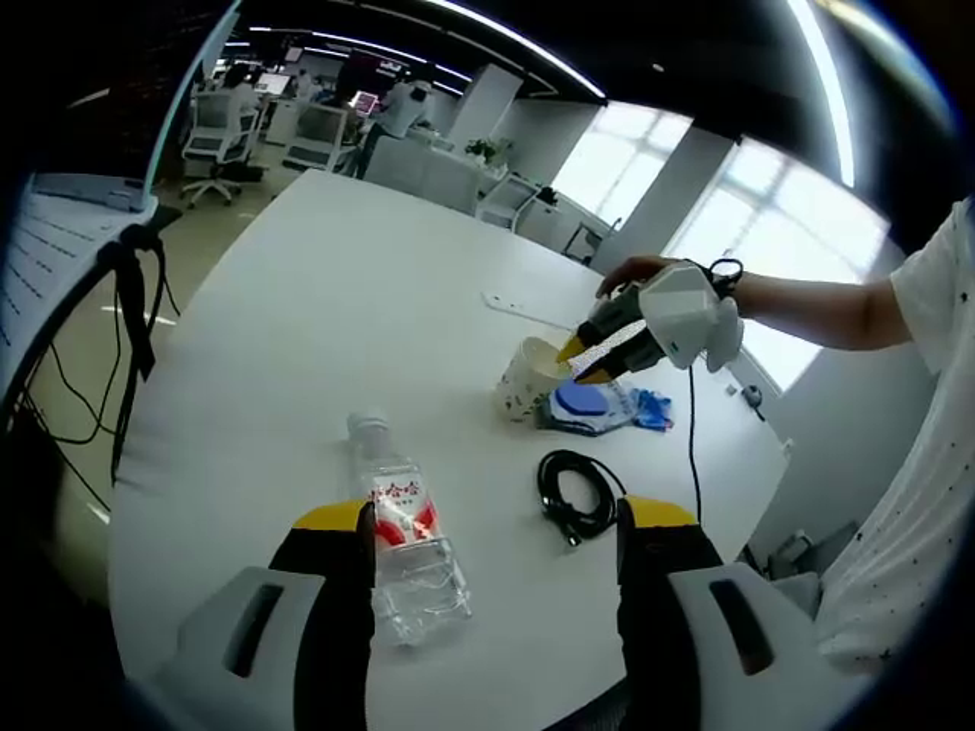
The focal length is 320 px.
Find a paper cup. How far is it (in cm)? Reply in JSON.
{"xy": [533, 373], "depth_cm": 32.3}
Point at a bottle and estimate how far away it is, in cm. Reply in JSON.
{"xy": [421, 594], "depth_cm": 15.5}
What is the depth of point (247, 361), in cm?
23.8
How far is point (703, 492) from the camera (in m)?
0.46
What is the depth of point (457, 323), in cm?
47.3
